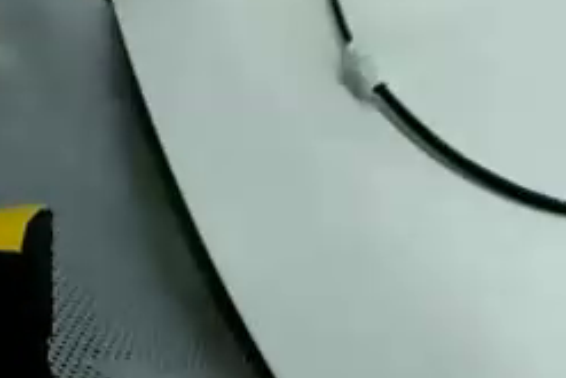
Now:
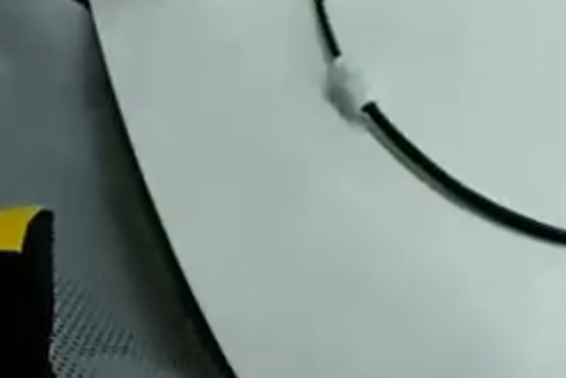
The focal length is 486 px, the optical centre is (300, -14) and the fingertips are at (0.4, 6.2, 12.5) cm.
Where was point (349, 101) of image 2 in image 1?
[361, 83]
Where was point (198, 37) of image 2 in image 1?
[217, 27]
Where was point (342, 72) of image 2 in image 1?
[354, 56]
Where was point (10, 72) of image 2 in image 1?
[33, 63]
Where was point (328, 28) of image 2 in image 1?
[341, 17]
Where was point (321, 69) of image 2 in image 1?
[335, 55]
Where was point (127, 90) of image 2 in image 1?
[148, 81]
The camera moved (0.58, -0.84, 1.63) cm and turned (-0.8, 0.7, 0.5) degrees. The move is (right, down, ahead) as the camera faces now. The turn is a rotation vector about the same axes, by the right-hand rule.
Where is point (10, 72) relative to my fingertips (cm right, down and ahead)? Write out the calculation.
Same point in image 1: (33, 63)
Lens distortion: too large to triangulate
Depth by eye: about 26.5 cm
Right of the camera: about -18.4 cm
Down from the camera: about 5.4 cm
Offset = (right, down, depth) - fingertips = (-18.4, 5.4, 26.5) - (0.4, 6.2, 12.5) = (-18.8, -0.8, 14.0) cm
Is that point where the fingertips would close? no
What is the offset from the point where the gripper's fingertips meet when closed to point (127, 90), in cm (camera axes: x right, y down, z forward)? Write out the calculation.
Same point in image 1: (148, 81)
Lens distortion: too large to triangulate
Depth by eye: about 29.6 cm
Right of the camera: about -11.2 cm
Down from the camera: about 6.8 cm
Offset = (right, down, depth) - fingertips = (-11.2, 6.8, 29.6) - (0.4, 6.2, 12.5) = (-11.6, 0.6, 17.1) cm
Is that point where the fingertips would close? no
